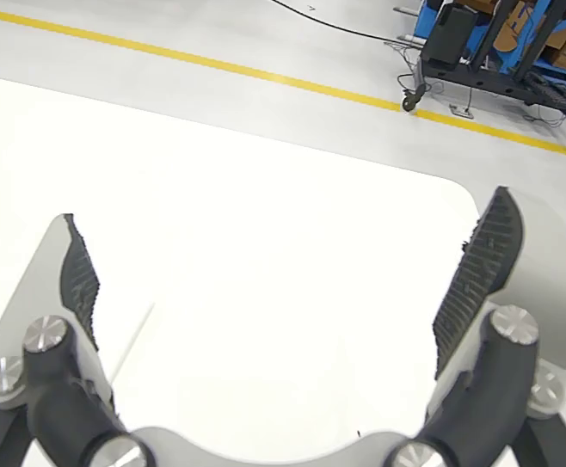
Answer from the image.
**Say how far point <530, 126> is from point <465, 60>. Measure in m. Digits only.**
0.511

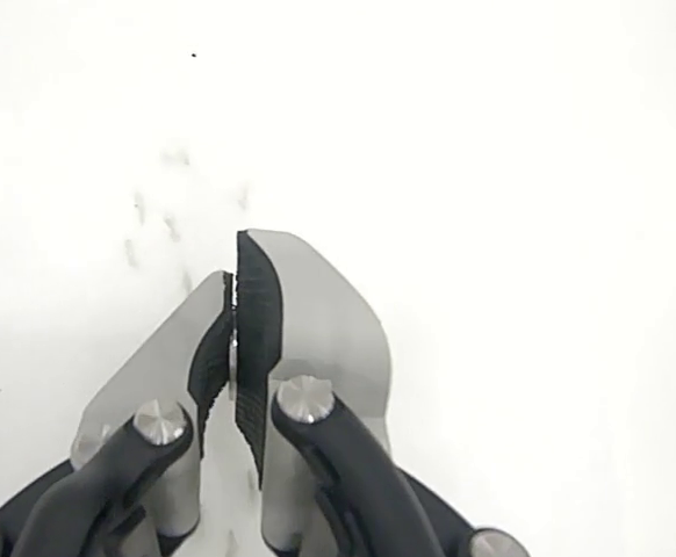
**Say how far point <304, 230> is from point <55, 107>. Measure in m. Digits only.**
0.073

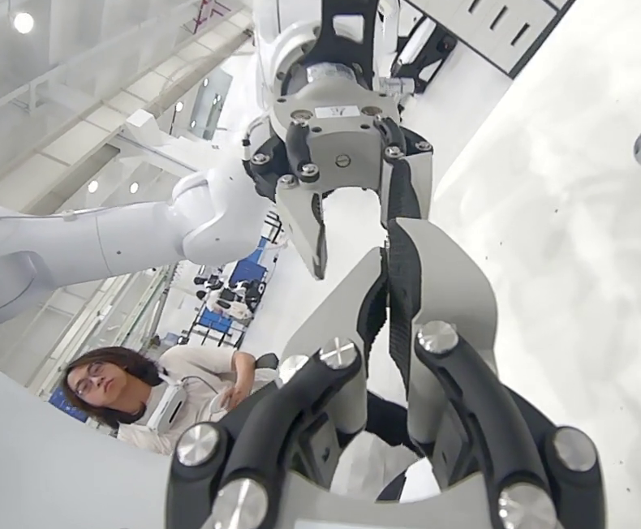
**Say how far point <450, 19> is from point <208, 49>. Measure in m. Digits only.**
4.798

